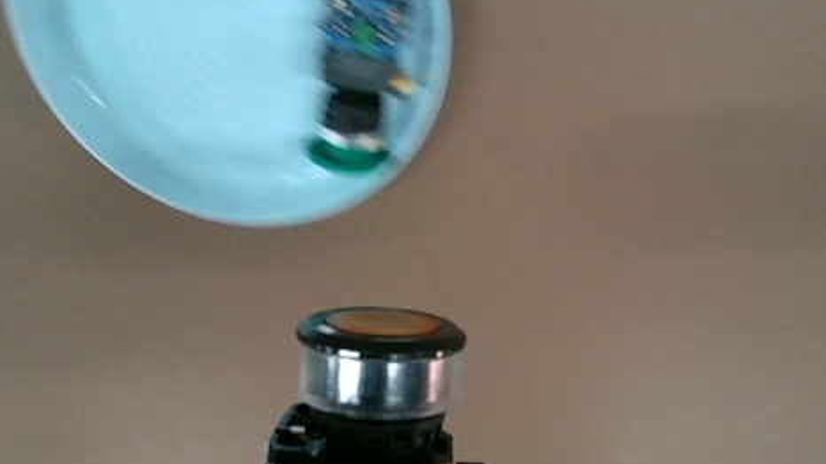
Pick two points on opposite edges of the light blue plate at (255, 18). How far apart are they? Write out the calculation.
Actual span ≈ 18.7 cm
Edge pixels: (7, 18), (449, 18)
Span in pixels = 449 - 7 = 442 px
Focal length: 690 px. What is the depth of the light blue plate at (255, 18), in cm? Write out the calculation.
Depth = focal length · actual span / span in pixels = 690 · 18.7 / 442 = 29.2 cm
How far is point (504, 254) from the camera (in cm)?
36.1
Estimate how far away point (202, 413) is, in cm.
43.7
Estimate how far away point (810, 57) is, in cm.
29.8
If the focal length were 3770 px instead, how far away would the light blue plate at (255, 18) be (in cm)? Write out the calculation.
Depth = focal length · actual span / span in pixels = 3770 · 18.7 / 442 = 159.5 cm
